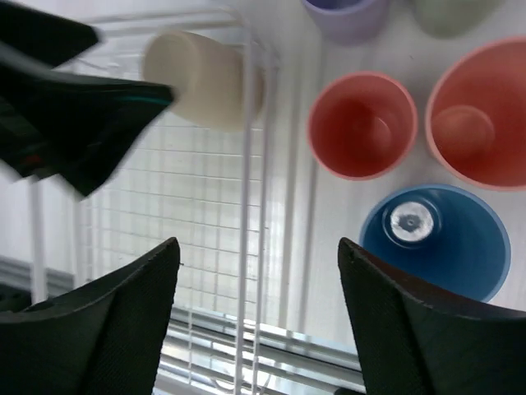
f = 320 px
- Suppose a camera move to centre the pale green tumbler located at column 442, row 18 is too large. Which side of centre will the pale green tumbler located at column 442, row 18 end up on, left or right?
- Left.
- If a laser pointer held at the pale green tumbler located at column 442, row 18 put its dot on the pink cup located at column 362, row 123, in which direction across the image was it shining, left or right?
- Left.
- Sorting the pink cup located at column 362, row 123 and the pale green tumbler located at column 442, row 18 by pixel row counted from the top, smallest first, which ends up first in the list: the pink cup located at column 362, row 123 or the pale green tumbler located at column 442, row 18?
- The pale green tumbler.
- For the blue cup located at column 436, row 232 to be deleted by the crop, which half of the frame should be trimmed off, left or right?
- Right.
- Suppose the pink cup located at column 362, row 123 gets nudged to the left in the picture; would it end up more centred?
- Yes.
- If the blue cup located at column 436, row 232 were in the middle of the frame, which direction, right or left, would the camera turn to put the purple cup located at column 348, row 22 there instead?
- Left.
